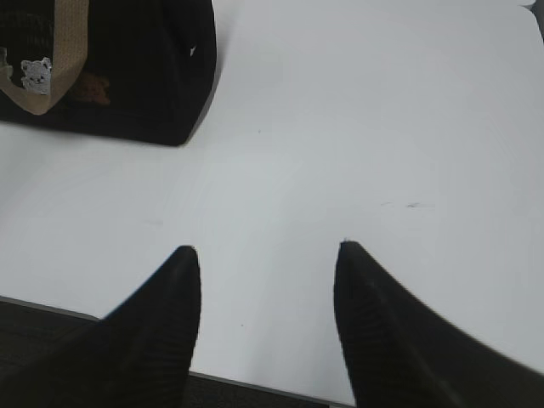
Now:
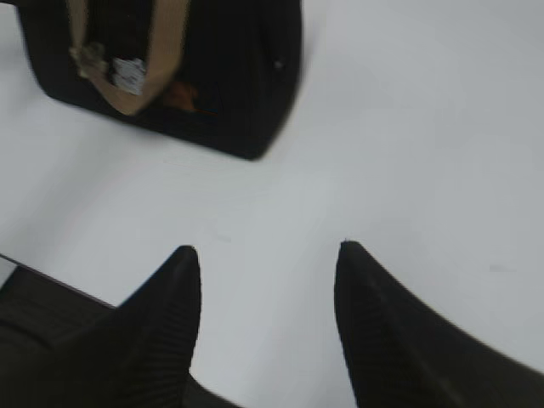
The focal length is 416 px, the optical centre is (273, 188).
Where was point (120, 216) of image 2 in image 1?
[43, 218]
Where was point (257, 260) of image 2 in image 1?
[193, 240]
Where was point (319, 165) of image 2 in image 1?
[244, 144]
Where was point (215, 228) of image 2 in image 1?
[147, 216]
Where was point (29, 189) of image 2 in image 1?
out of view
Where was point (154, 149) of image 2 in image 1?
[72, 148]
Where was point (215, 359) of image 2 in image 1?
hidden
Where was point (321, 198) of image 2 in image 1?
[250, 174]
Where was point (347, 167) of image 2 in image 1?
[271, 143]
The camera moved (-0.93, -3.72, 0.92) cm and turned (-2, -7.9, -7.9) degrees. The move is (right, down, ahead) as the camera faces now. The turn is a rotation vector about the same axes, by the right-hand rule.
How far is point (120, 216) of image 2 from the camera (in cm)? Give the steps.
Match in image 1: (43, 218)
Lens distortion: small
Corrected for the turn = (43, 218) rotated by (2, 7.9, 7.9) degrees = (112, 176)
Parallax in y = 176 − 216 = -40 px
Pixels from centre = 176 − 188 = -12 px
Depth = (focal length × move down − pixels from centre × move ahead) / parallax = (416 × (-3.72) − (-12) × 0.92) / (-40) = (-1547.52 − (-11.04)) / (-40) = -1536.48 / (-40) = 38.4 cm
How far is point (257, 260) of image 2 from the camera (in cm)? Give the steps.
Match in image 1: (193, 240)
Lens distortion: small
Corrected for the turn = (193, 240) rotated by (2, 7.9, 7.9) degrees = (246, 217)
Parallax in y = 217 − 260 = -43 px
Pixels from centre = 217 − 188 = 29 px
Depth = (focal length × move down − pixels from centre × move ahead) / parallax = (416 × (-3.72) − 29 × 0.92) / (-43) = (-1547.52 − 26.68) / (-43) = -1574.2 / (-43) = 36.6 cm
